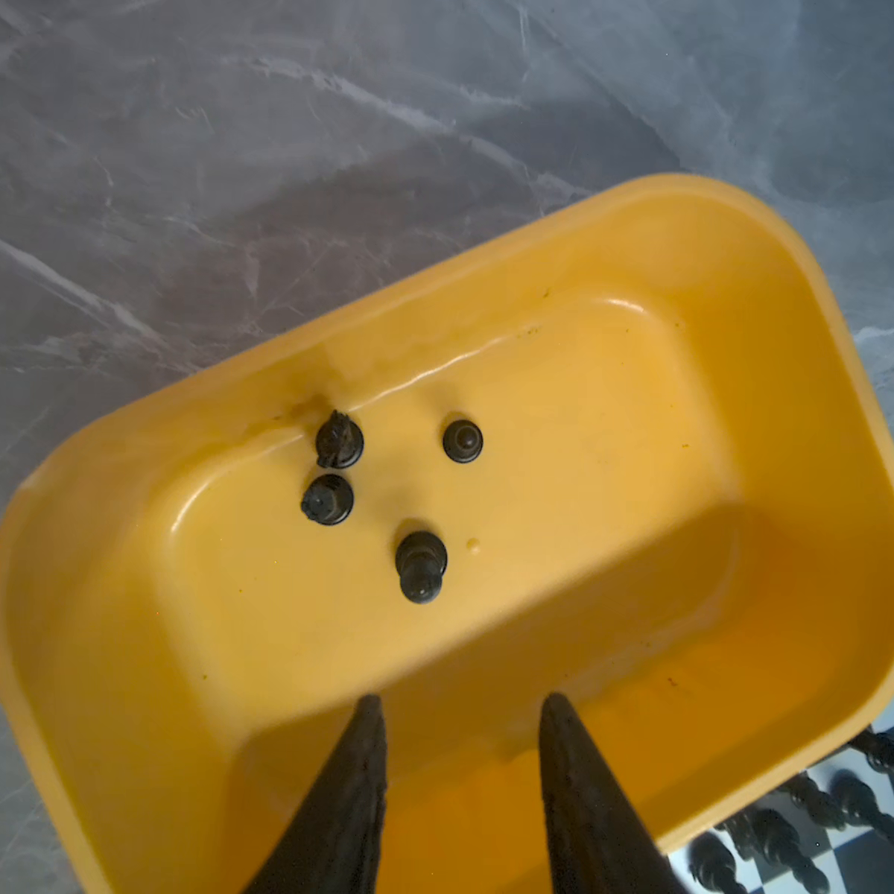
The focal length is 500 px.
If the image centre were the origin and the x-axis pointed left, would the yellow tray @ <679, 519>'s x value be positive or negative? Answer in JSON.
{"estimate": "negative"}

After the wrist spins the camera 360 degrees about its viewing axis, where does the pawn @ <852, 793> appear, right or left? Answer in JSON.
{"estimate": "right"}

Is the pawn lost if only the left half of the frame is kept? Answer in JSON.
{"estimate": "yes"}

